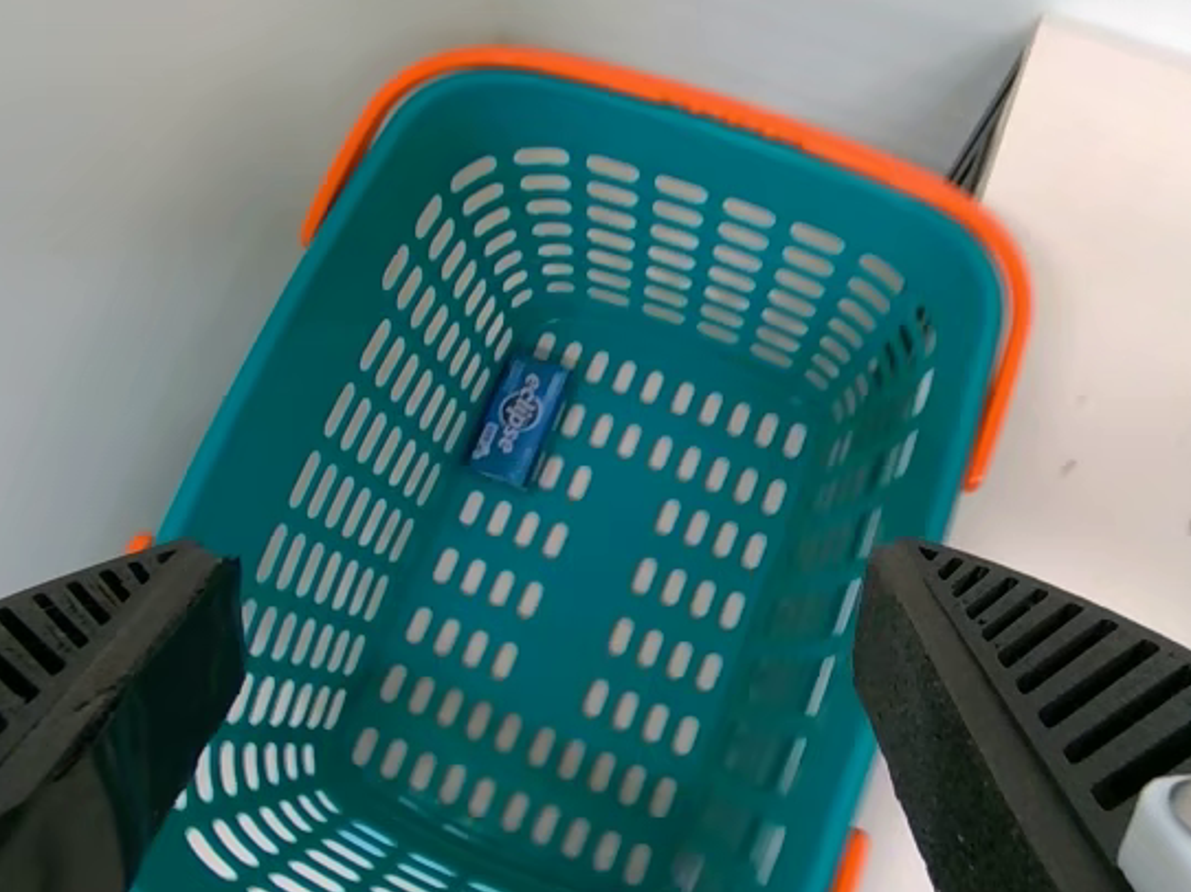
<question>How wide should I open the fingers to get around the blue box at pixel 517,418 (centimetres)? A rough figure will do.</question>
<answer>4 centimetres</answer>
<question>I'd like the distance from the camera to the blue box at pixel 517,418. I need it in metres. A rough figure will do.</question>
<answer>0.50 metres</answer>
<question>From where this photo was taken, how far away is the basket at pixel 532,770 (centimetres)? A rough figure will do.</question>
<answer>47 centimetres</answer>
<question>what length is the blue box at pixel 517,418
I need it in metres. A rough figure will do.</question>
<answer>0.08 metres</answer>
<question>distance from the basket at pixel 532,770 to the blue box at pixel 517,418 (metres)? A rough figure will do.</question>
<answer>0.20 metres</answer>
